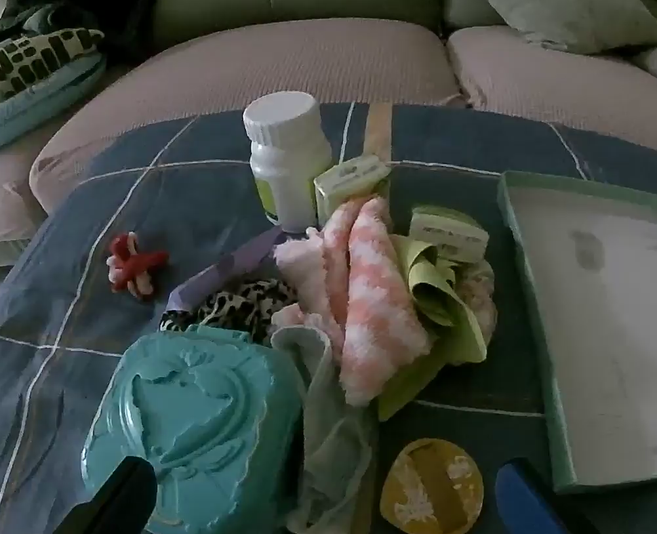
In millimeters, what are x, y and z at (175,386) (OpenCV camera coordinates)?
(-56, 42, 134)

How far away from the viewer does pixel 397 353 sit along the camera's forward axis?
6.40 inches

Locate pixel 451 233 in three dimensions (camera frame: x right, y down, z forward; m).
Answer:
(0.070, -0.021, 0.223)

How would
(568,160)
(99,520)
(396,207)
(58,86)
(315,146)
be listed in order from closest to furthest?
1. (99,520)
2. (315,146)
3. (396,207)
4. (568,160)
5. (58,86)

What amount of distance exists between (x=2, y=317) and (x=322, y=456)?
30.8cm

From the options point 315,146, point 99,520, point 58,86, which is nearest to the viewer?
point 99,520

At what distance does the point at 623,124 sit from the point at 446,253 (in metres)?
0.443

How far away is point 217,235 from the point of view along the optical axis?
30.6 centimetres

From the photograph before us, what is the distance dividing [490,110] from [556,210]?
0.256 metres

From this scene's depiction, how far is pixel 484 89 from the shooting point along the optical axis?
517mm

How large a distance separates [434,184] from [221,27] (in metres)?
0.838

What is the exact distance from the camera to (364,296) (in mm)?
175

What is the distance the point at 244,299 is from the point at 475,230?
13.3cm

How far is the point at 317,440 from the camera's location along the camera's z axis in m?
0.143

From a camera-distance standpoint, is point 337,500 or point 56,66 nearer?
point 337,500

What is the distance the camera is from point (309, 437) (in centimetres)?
14.1

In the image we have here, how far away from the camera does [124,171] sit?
15.21 inches

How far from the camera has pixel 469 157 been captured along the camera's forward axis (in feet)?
1.115

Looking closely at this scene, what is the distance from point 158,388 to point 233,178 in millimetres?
251

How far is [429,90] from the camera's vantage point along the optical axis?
1.663 ft

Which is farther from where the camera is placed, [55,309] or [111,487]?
[55,309]

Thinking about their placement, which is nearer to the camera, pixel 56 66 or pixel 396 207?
pixel 396 207

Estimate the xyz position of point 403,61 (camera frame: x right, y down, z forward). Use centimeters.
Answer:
(11.5, -32.7, 56.9)
